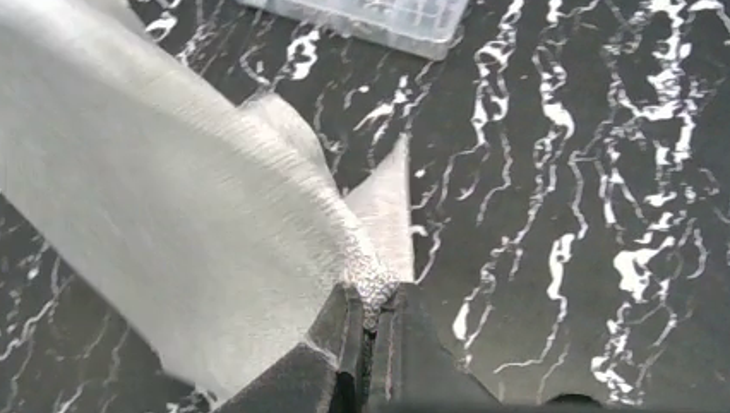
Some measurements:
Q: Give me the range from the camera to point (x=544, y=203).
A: Estimated at 55.5 cm.
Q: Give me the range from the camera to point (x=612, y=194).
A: Estimated at 55.3 cm.
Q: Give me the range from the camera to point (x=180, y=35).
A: Estimated at 64.9 cm.
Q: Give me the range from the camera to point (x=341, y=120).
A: Estimated at 60.0 cm.
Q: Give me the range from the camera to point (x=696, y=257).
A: Estimated at 52.7 cm.
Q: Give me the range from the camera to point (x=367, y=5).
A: Estimated at 60.5 cm.
